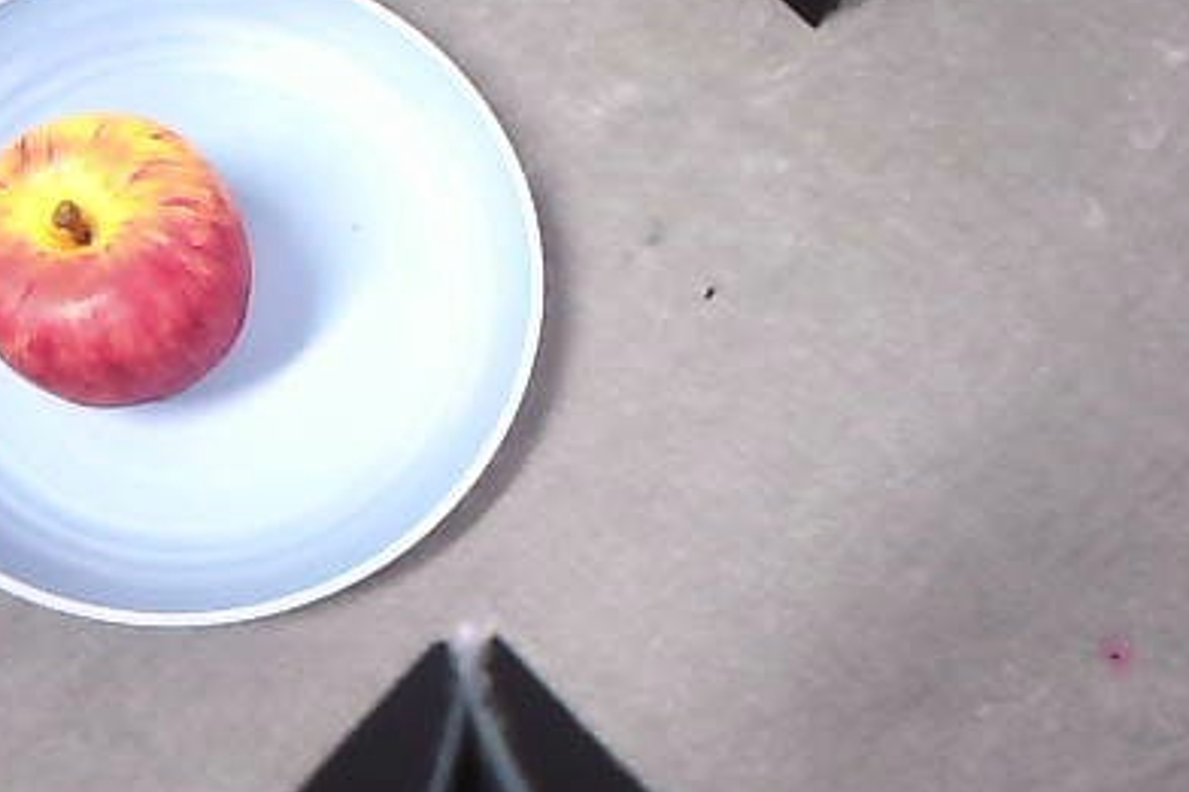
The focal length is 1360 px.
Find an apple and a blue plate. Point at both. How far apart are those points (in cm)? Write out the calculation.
Apple: at (101, 253), depth ≈ 32.9 cm
Blue plate: at (362, 326), depth ≈ 40.5 cm
Difference across the image ≈ 5.8 cm
Depth difference = 40.5 − 32.9 = 7.6 cm
Distance = √(difference across the image² + depth difference²) = √(5.8² + 7.6²) = 9.6 cm
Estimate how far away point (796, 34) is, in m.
0.452
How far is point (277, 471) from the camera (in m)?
0.388
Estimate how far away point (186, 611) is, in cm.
35.6
